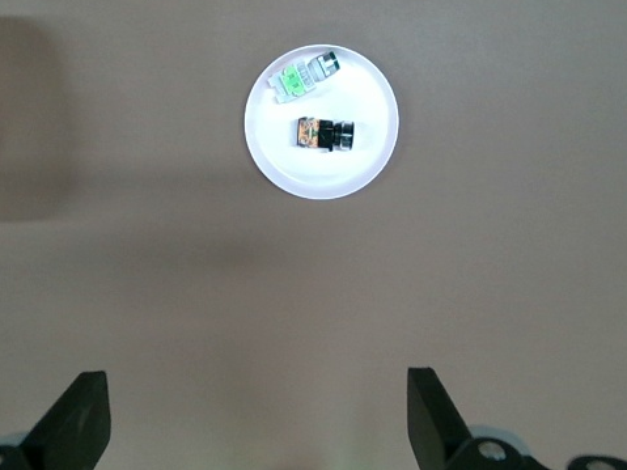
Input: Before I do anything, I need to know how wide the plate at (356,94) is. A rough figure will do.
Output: about 0.18 m
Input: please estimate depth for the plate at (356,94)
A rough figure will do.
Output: about 0.61 m
